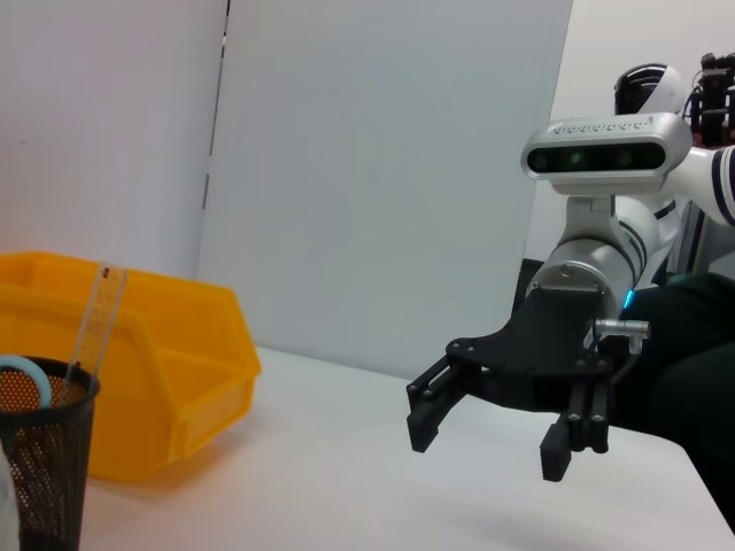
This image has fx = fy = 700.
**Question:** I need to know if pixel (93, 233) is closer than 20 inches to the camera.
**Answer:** No.

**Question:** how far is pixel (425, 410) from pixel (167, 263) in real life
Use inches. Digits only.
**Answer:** 19.6

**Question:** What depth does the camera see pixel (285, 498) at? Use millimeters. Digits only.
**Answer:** 483

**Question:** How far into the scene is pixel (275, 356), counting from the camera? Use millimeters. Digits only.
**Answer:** 843

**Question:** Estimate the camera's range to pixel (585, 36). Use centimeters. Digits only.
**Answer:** 244.1

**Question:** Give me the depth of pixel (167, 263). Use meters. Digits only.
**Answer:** 0.830

